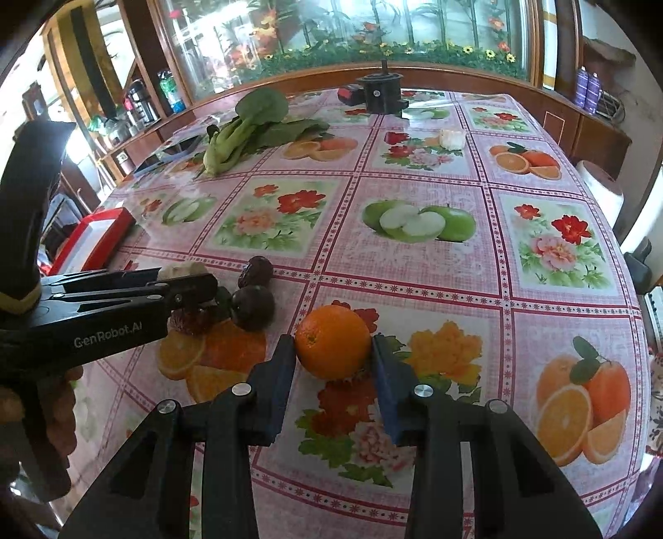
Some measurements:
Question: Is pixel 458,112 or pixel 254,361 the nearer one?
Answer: Pixel 254,361

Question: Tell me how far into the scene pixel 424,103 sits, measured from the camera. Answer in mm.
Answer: About 329 millimetres

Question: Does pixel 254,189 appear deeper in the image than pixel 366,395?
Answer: Yes

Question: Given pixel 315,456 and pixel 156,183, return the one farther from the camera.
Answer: Pixel 156,183

